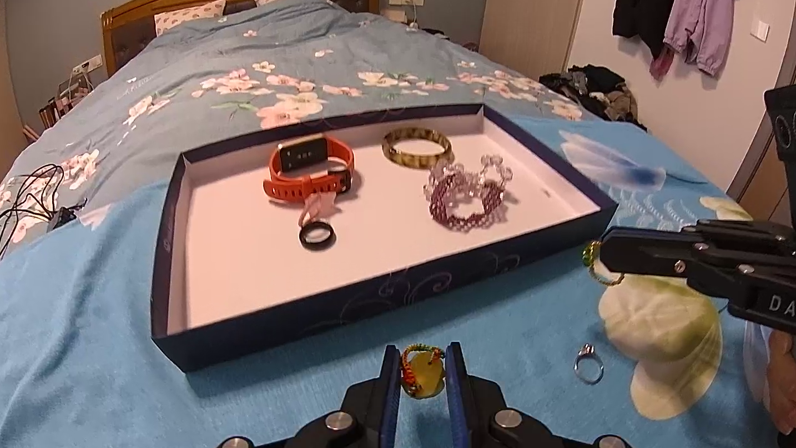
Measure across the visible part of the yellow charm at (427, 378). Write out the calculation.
Physical size ~ 1.8 cm
Endpoints: (424, 350), (430, 397)
Size in pixels = sqrt((430 - 424)**2 + (397 - 350)**2) = 47 px
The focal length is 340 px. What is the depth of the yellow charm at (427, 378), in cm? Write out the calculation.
Depth = focal length * physical size / size in pixels = 340 * 1.8 / 47 = 13.0 cm
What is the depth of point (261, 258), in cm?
19.3
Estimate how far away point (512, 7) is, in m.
1.805
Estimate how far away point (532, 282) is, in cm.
20.3
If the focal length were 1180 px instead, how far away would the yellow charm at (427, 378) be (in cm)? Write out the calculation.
Depth = focal length * physical size / size in pixels = 1180 * 1.8 / 47 = 45.2 cm
